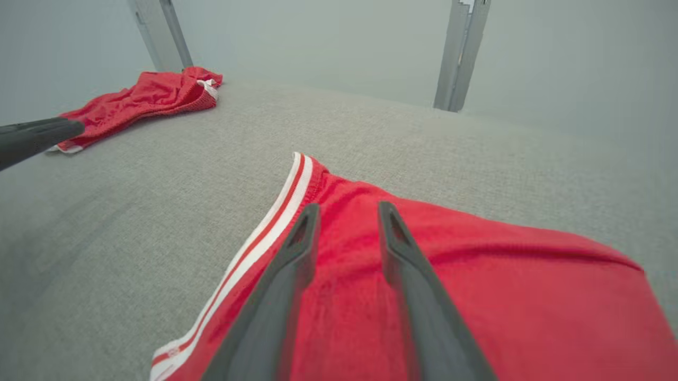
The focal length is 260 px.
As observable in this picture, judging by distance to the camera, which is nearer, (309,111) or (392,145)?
(392,145)

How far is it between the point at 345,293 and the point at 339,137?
198 millimetres

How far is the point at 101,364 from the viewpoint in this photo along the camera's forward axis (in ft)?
0.471

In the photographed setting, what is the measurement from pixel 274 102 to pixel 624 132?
69.2 centimetres

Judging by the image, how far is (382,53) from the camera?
2.164ft

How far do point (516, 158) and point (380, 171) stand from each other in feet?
0.453

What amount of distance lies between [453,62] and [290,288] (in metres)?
0.675

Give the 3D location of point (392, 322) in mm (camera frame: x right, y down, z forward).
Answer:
(24, 59, 116)

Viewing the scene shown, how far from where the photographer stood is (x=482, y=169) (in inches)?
9.45

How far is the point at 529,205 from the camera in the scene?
203mm

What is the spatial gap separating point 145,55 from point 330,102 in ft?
3.004

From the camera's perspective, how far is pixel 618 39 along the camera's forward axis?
1.436ft

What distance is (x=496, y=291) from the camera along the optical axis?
0.117 metres

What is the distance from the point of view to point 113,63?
82.4cm

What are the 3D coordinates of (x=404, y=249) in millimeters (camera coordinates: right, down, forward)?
(21, 19, 85)

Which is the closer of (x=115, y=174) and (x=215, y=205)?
(x=215, y=205)

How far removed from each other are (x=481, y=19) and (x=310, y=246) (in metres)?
0.655

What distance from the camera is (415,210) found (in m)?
0.163

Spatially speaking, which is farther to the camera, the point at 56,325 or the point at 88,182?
the point at 88,182

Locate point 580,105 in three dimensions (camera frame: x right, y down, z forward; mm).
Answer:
(501, -179, 523)

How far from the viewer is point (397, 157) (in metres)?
0.258

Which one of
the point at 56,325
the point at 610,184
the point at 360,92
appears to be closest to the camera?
the point at 56,325

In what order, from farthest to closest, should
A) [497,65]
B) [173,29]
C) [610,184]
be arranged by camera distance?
[173,29]
[497,65]
[610,184]
